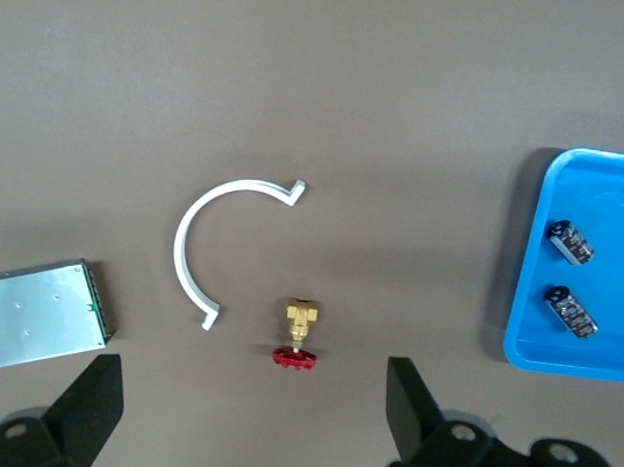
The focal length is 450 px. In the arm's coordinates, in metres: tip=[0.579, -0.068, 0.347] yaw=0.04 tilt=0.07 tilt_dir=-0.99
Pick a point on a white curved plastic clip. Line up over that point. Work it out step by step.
White curved plastic clip: pixel (274, 191)
Spot straight below the gripper: (262, 219)
Gap right in the picture ≈ 0.014 m
Gap up in the picture ≈ 0.034 m
Picture right, in the arm's axes = (cos(yaw), sin(yaw)) = (cos(0.04), sin(0.04)) = (0.999, 0.040)
Picture up, in the arm's axes = (-sin(yaw), cos(yaw)) = (-0.040, 0.999)
Move = gap right × picture right + gap up × picture up = 0.014 × (0.999, 0.040) + 0.034 × (-0.040, 0.999) = (0.013, 0.035) m
Goal = tip + move = (0.579, -0.068) + (0.013, 0.035) = (0.592, -0.033) m
Length of the move = √(0.013² + 0.035²) = 0.037 m
Already lined up (within 0.02 m)? 0.037 ≥ 0.02, so no
